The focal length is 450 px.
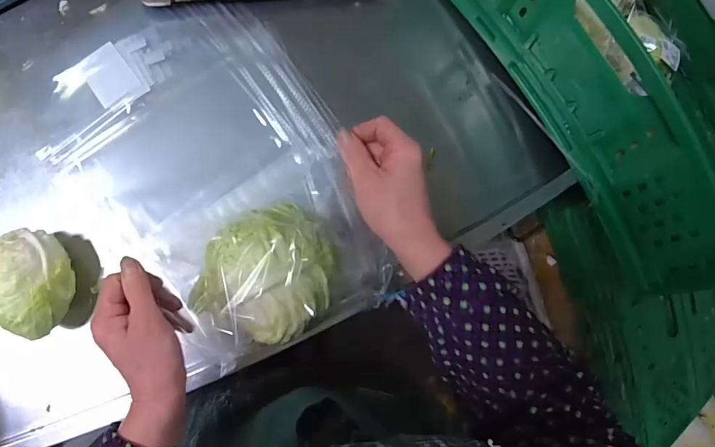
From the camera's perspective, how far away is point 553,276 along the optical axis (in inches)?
36.43

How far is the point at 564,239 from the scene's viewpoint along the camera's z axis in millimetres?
825

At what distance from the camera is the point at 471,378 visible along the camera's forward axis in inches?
14.28

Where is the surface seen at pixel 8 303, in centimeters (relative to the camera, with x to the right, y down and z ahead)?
(-34.1, 8.2, 34.0)

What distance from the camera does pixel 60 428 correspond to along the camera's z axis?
41.1 centimetres

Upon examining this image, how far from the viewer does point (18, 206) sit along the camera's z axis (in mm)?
446

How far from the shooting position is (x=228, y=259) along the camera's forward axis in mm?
384

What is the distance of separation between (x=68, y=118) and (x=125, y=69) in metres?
0.095

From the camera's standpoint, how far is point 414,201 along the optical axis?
356 mm

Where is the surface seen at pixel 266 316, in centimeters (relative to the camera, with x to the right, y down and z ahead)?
(-8.0, 8.3, 38.6)

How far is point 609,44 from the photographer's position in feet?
1.684

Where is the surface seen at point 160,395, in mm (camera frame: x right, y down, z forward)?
(-142, 131, 294)

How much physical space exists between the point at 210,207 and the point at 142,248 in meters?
0.095

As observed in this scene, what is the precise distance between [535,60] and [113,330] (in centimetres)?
56.3

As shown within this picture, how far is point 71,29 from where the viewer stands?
0.479 metres
